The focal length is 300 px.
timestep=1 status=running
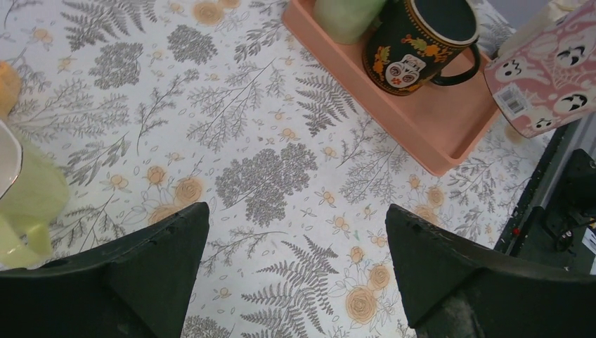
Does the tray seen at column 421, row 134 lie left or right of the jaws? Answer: right
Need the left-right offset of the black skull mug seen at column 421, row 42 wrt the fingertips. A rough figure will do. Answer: right: 6 inches
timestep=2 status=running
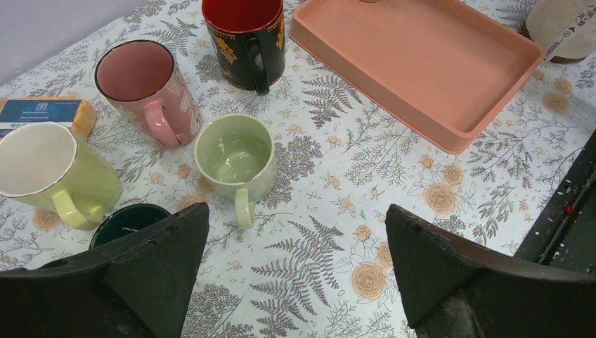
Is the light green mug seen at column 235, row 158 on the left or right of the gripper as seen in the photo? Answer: left
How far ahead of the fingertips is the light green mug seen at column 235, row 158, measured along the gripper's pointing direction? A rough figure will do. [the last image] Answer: 8 inches
